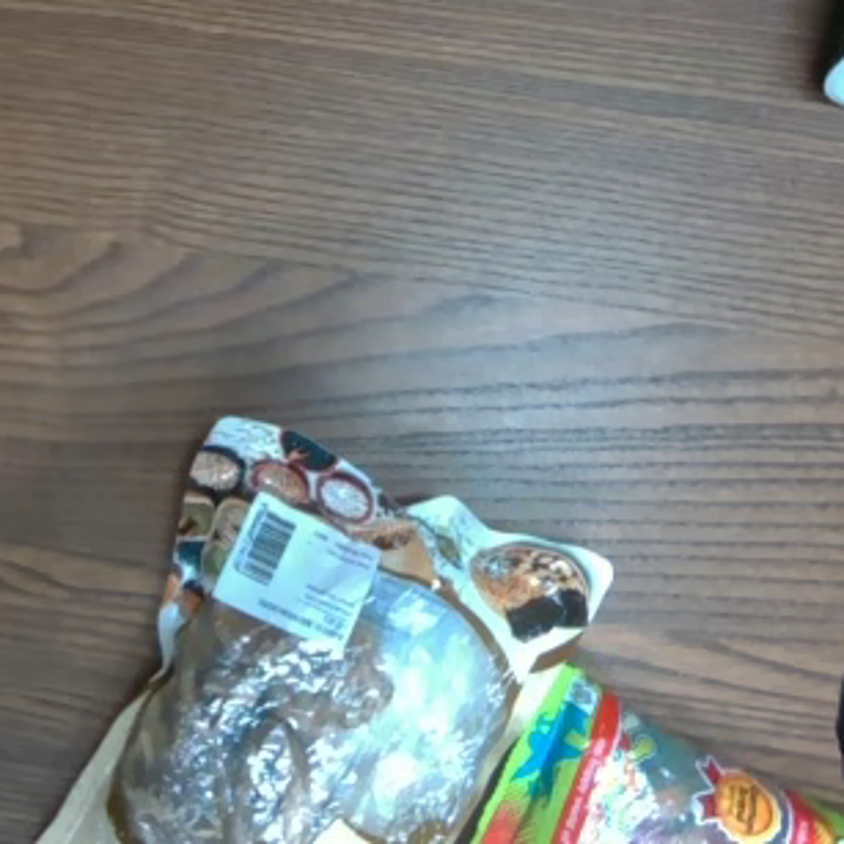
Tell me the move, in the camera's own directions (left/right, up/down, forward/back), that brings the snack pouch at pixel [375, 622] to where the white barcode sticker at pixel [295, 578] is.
2.7 centimetres left, 1.4 centimetres up, 0.2 centimetres forward.
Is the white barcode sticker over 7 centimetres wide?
No.
